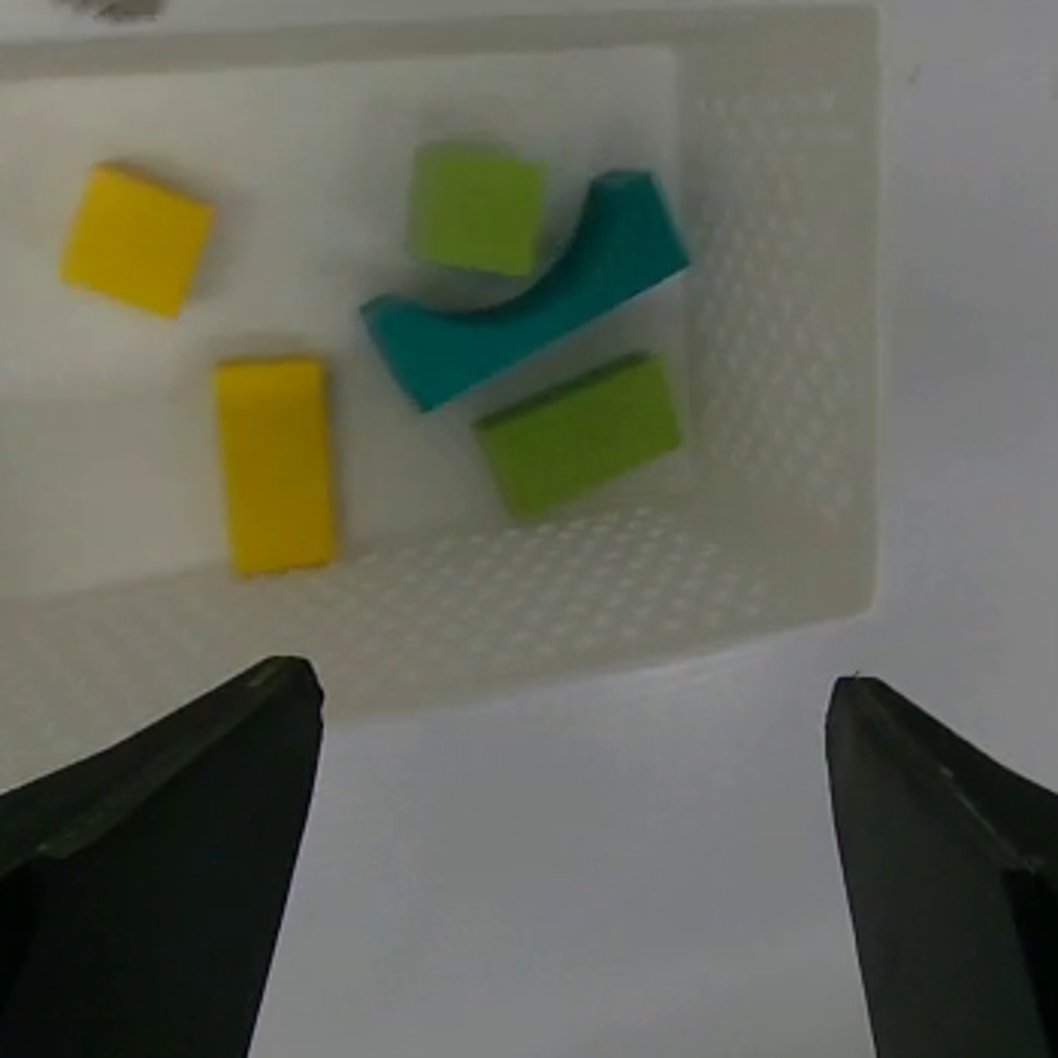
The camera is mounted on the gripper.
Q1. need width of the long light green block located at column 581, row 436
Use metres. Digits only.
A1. 0.029

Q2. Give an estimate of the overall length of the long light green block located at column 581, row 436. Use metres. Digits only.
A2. 0.052

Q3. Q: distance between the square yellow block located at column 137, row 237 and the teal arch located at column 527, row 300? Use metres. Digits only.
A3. 0.088

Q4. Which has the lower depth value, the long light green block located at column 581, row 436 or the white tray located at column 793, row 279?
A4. white tray

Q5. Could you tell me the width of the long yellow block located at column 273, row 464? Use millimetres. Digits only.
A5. 26

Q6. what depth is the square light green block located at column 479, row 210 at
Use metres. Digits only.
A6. 0.266

